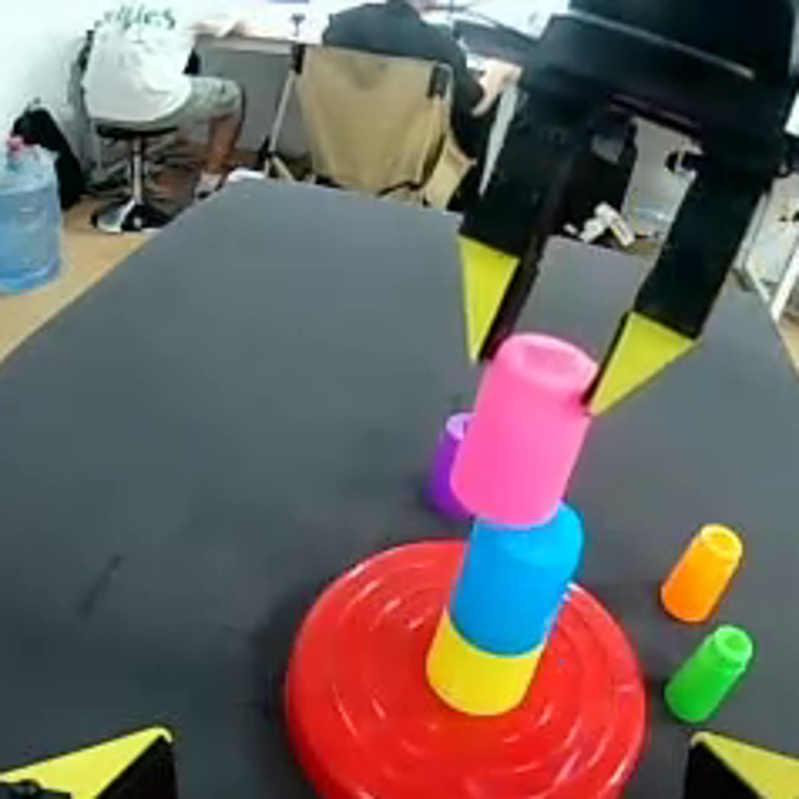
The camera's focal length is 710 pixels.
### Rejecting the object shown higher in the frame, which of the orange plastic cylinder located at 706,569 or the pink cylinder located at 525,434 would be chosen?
The orange plastic cylinder

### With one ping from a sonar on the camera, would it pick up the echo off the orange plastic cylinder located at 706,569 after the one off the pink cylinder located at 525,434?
Yes

